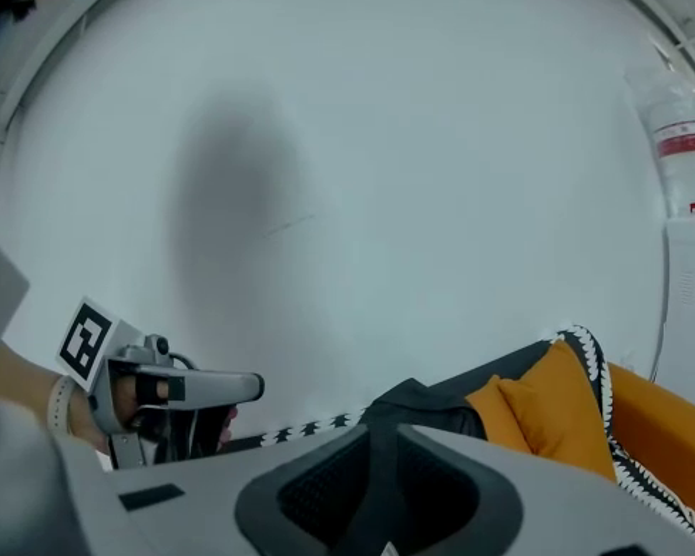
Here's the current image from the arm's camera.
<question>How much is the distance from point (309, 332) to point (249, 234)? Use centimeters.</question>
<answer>20.8 centimetres</answer>
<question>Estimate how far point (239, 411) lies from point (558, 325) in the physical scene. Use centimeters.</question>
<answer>It comes to 75.1 centimetres.</answer>
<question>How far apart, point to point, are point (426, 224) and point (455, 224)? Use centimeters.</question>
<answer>About 5.3 centimetres, straight-line.</answer>
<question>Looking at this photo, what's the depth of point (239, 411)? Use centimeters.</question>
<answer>41.3 centimetres from the camera.</answer>
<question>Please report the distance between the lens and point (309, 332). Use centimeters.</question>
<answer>I'd estimate 38.7 centimetres.</answer>
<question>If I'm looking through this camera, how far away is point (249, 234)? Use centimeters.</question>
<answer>The camera is 38.8 centimetres from point (249, 234).</answer>
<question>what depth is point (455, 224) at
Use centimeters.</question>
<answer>It's roughly 35.2 centimetres from the lens.</answer>
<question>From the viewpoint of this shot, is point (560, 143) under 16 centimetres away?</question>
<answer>No</answer>
